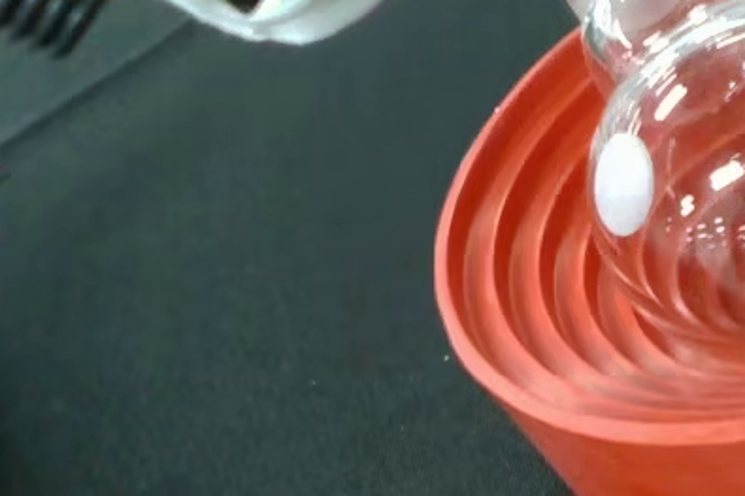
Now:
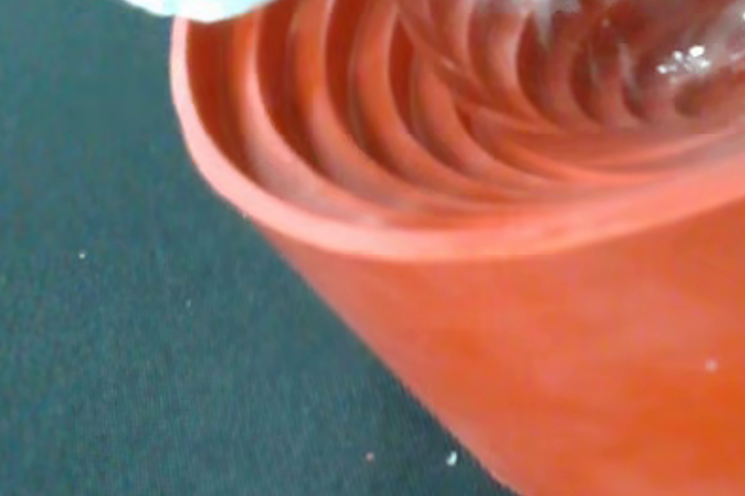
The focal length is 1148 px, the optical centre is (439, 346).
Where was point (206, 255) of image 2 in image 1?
[415, 388]
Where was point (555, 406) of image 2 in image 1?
out of view
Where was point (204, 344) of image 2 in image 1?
[415, 461]
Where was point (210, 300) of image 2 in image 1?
[419, 426]
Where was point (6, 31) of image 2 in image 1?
[240, 187]
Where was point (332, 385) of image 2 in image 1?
out of view
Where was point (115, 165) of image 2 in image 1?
[337, 308]
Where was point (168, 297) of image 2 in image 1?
[385, 420]
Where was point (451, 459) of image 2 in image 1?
out of view
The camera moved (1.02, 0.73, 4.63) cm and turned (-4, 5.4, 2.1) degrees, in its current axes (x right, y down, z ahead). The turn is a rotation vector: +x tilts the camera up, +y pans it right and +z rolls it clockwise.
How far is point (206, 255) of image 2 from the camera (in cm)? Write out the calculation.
Same point in image 1: (415, 388)
Lens distortion: small
Without the rotation = (415, 388) rotated by (4, -5.4, -2.1) degrees = (306, 311)
Shift in x = 306 - 206 = 100 px
Pixels from centre = 306 - 439 = -133 px
Depth = (focal length * move right - pixels from centre * move ahead) / shift = (1148 * 1.02 - (-133) * 4.63) / 100 = (1170.96 - (-615.79)) / 100 = 1786.75 / 100 = 17.9 cm
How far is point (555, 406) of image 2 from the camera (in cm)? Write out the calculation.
Same point in image 1: out of view, so can't triangulate
Depth ≈ 9.9 cm
